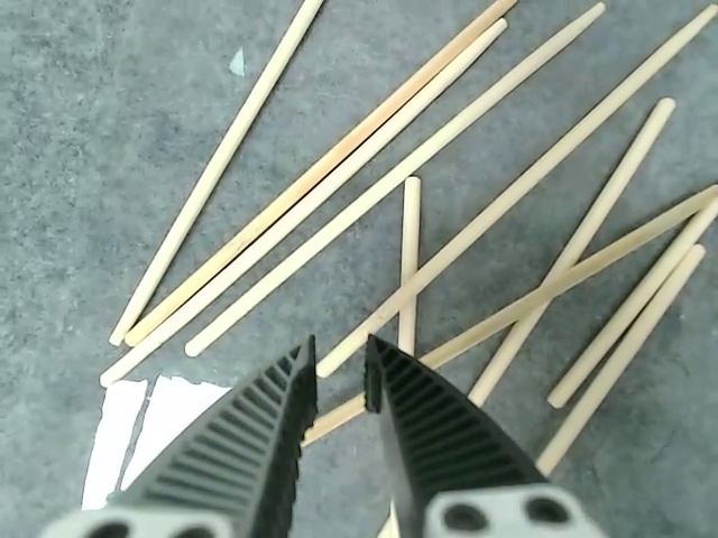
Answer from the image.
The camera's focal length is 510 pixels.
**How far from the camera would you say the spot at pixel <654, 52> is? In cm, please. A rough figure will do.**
Roughly 18cm

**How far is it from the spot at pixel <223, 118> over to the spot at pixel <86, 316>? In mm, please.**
Roughly 85mm

